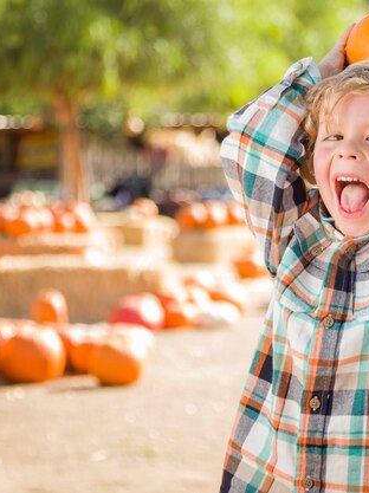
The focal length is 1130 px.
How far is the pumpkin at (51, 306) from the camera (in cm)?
799.2
